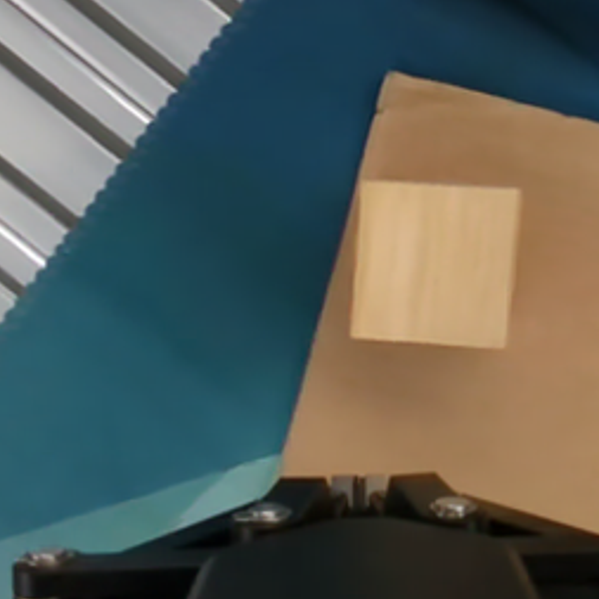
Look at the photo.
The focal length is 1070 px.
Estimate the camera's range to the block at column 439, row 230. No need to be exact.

40 centimeters

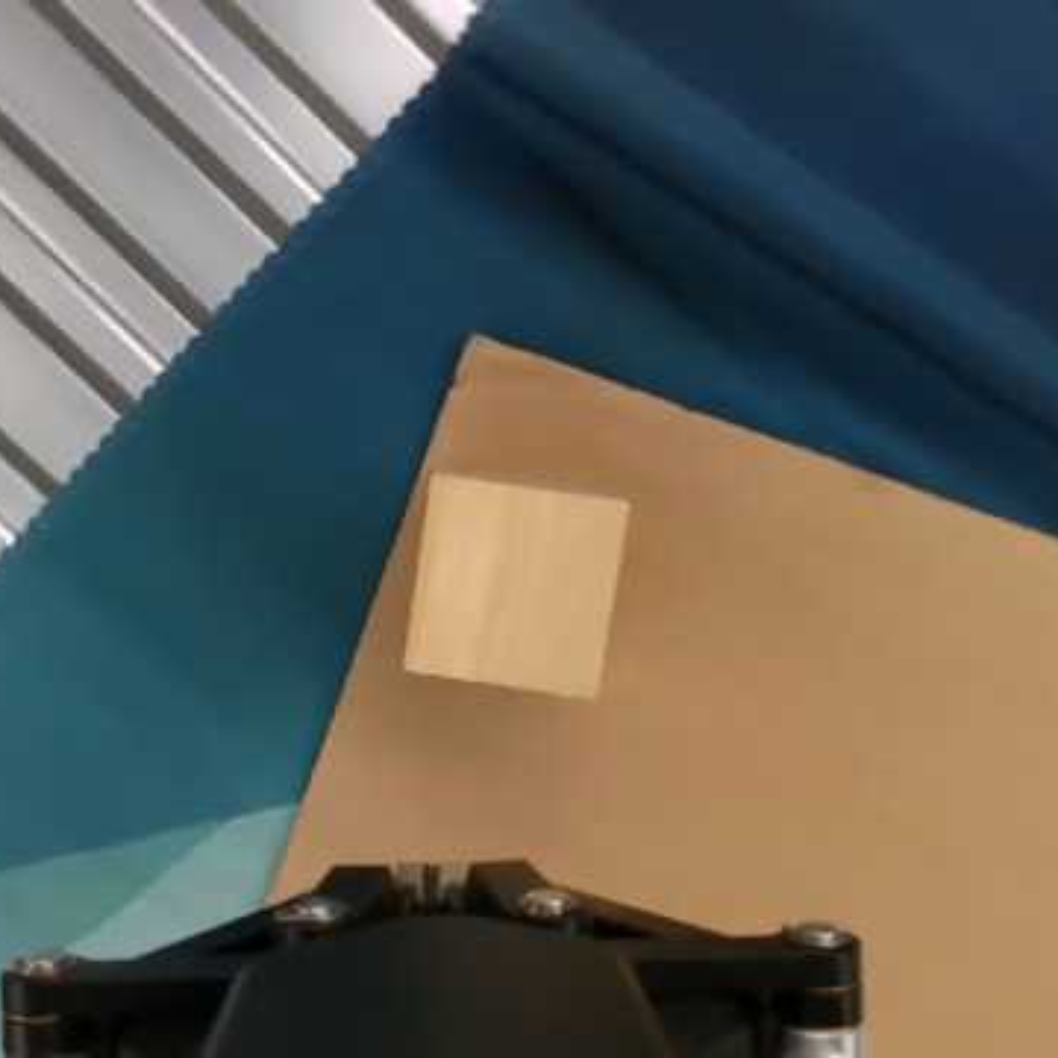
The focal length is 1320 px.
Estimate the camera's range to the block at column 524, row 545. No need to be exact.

39 centimeters

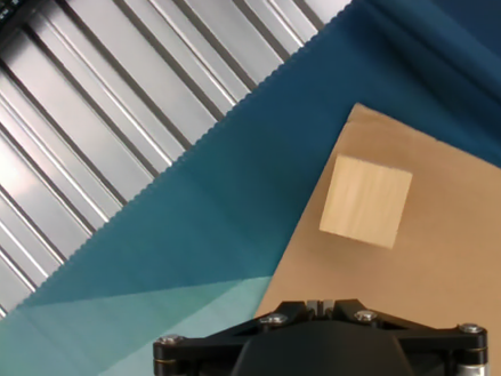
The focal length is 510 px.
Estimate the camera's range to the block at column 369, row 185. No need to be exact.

40 centimeters

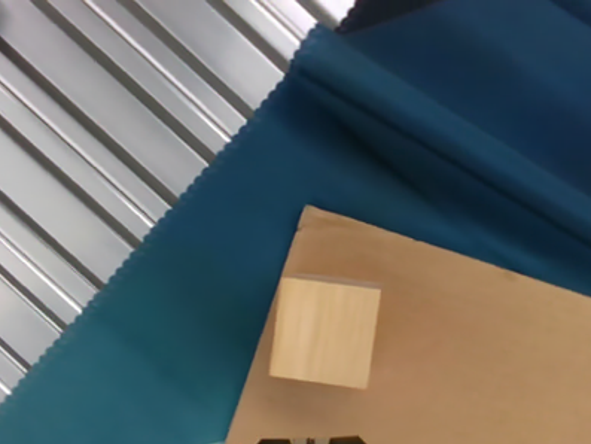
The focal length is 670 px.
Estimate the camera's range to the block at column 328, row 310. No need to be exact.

40 centimeters

